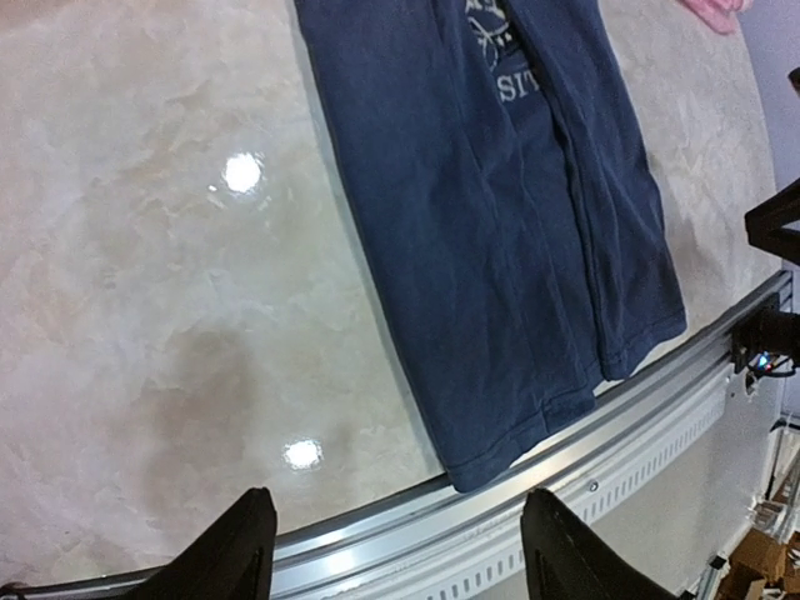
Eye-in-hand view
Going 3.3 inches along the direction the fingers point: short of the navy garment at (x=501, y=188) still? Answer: yes
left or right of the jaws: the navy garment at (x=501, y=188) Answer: right
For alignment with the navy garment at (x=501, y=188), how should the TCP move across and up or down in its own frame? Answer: right by 2.6 inches / up by 1.5 inches
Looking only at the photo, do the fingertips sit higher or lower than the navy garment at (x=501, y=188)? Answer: lower
